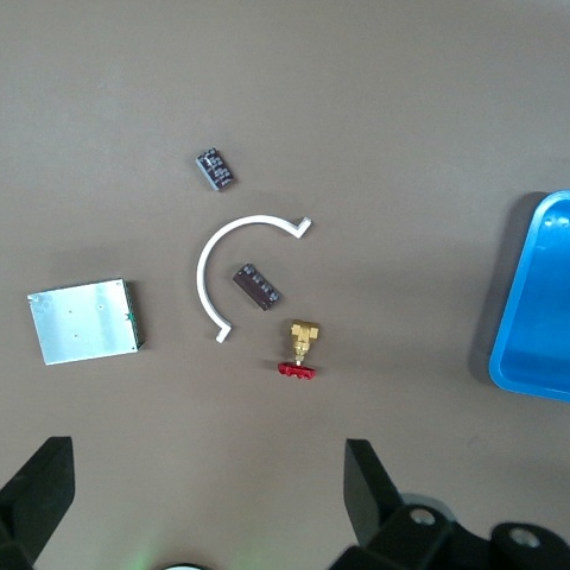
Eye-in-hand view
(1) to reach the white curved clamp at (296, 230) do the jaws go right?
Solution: yes
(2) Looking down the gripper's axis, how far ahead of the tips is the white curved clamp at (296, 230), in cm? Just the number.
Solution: 42.9
